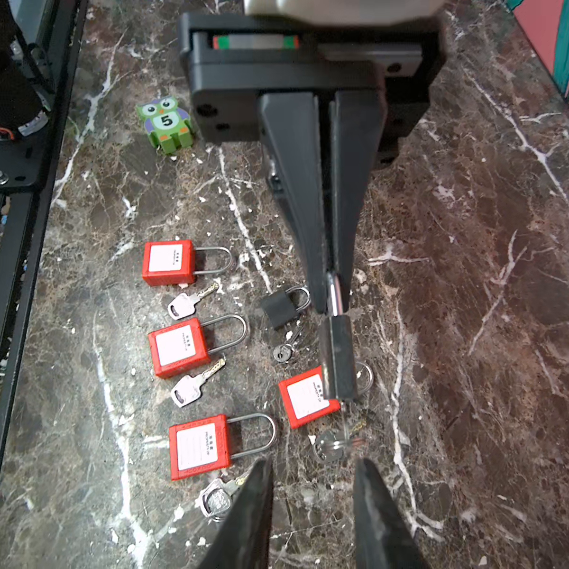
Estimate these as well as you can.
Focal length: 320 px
Gripper yanks the small key at <182, 305> sideways, camera view: which way does it go, right or left? -> right
Pushing the small key at <182, 305> from its right side in the image, would it travel toward the edge or the middle of the photo? -> the edge
If someone viewed this photo upside down, would the dark padlock at <277, 305> look higher than the padlock shackle at <249, 416> to them? -> no
Someone who gets it wrong says the padlock shackle at <249, 416> is on which side of the gripper in the camera view, left or right? -> right
